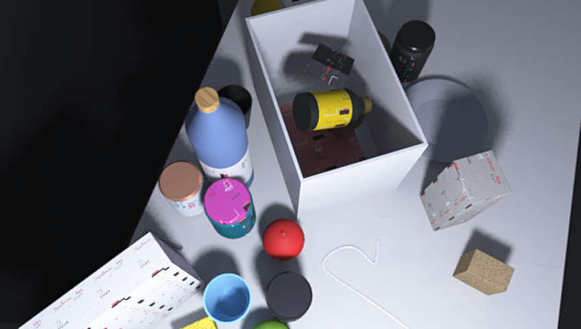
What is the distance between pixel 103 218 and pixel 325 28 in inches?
37.36

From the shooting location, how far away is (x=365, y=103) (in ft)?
2.634

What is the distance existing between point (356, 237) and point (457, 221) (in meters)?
0.182

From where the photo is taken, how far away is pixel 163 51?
4.852 feet

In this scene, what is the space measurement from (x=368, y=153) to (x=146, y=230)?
44.9 centimetres

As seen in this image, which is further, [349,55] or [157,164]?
[157,164]

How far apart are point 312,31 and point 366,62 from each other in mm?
115

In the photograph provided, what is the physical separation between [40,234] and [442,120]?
96.7 cm

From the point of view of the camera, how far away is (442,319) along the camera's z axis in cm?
81.6

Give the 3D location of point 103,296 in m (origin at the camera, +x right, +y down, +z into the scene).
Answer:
(-0.227, 0.160, 0.564)

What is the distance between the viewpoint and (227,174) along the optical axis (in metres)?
0.772

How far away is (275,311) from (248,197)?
0.607 feet

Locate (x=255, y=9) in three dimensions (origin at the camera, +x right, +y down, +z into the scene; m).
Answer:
(-0.063, -0.284, 0.851)

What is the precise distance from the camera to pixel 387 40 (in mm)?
1014

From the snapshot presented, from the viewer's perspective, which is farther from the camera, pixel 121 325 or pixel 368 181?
pixel 368 181

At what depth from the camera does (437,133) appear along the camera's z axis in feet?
3.074

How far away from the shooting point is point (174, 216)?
87.5 cm

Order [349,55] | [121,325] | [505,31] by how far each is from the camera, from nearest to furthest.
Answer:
1. [121,325]
2. [349,55]
3. [505,31]

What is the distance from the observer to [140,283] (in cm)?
56.9

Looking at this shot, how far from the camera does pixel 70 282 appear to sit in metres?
1.342

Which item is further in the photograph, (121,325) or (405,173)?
(405,173)

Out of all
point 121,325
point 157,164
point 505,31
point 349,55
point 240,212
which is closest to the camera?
point 121,325

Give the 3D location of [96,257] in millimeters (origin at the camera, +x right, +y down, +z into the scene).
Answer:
(-608, 292, 1458)
